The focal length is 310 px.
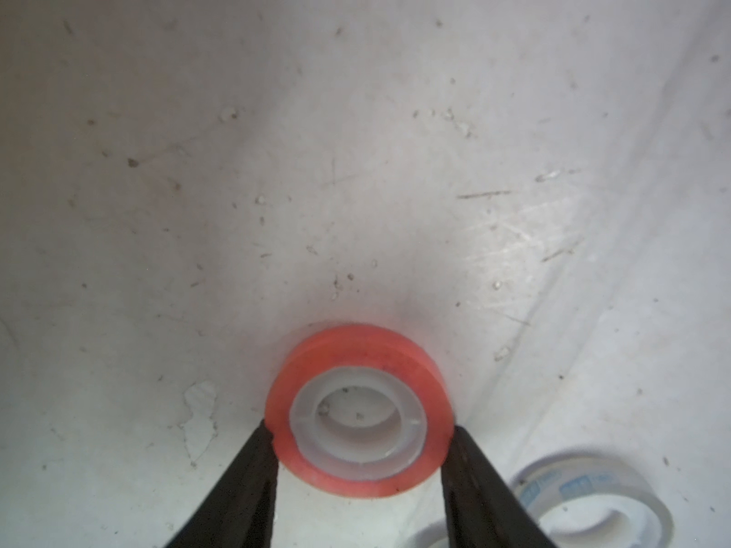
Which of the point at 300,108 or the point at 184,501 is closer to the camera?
the point at 300,108

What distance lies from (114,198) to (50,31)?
1.34 inches

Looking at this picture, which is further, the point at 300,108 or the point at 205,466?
the point at 205,466

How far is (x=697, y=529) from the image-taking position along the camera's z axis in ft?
0.348

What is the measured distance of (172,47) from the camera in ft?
0.216

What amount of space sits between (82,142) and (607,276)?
133 millimetres

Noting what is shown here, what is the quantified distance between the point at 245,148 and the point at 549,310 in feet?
0.281

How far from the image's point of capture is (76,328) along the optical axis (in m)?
0.093

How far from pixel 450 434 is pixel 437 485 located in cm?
3.2

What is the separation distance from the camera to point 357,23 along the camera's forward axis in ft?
0.205

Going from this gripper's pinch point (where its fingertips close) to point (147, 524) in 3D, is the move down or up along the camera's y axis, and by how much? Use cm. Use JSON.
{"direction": "down", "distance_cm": 4.5}

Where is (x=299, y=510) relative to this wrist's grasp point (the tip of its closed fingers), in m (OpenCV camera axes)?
(-0.024, 0.033, 0.019)

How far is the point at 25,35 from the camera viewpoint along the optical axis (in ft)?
0.218

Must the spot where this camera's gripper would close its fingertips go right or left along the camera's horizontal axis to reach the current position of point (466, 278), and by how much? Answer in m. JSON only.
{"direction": "right", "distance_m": 0.026}

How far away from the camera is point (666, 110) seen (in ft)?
0.212

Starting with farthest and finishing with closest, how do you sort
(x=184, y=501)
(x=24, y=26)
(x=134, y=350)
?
(x=184, y=501), (x=134, y=350), (x=24, y=26)

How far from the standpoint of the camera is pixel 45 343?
0.314 feet

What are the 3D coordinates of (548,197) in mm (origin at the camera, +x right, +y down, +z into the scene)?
(43, -17, 72)

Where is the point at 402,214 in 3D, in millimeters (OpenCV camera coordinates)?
(9, -14, 75)

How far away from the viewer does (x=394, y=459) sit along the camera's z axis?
0.300 feet

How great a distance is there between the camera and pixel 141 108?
0.231 feet

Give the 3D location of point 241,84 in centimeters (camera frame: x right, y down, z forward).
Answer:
(-2.7, -3.9, 6.7)

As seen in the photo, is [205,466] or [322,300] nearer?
[322,300]

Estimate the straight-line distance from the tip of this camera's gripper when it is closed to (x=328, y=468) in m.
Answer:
0.013

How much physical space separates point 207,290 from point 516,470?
11.0cm

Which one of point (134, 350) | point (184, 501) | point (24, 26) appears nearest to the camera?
point (24, 26)
